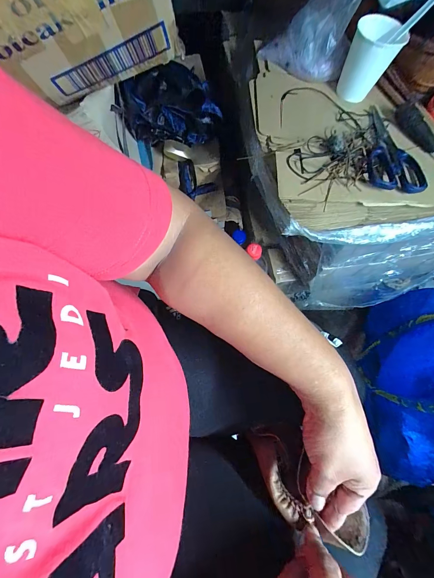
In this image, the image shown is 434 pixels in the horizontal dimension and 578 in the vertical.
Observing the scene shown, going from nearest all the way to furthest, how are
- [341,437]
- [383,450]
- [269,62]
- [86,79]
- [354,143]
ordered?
[341,437] → [86,79] → [354,143] → [269,62] → [383,450]

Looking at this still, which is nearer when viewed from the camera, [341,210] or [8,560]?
[8,560]

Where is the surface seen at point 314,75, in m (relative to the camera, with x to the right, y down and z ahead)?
(0.157, -0.344, 0.446)

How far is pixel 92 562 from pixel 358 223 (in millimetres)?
462

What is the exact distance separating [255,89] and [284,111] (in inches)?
2.75

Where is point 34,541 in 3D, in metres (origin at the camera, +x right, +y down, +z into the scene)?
(-0.086, 0.119, 0.130)

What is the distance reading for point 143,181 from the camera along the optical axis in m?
0.20

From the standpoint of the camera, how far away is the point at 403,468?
22.49 inches

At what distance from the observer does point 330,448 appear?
223 millimetres

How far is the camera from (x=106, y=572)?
0.497 ft

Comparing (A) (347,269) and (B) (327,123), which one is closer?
(B) (327,123)

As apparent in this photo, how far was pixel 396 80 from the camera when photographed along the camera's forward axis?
0.44 m

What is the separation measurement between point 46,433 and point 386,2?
0.67m

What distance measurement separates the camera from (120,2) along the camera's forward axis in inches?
11.93

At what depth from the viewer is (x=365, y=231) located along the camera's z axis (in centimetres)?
42.0

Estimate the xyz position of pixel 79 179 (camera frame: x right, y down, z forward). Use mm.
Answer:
(-86, -69, 174)

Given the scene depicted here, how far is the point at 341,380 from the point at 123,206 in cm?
21.4

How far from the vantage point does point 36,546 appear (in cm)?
13.1

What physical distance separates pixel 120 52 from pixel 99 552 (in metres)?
0.49

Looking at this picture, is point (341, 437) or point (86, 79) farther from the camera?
point (86, 79)

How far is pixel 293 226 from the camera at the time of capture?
40.4cm

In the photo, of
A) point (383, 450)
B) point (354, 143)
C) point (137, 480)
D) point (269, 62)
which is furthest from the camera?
point (383, 450)

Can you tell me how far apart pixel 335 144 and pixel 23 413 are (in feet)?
1.50
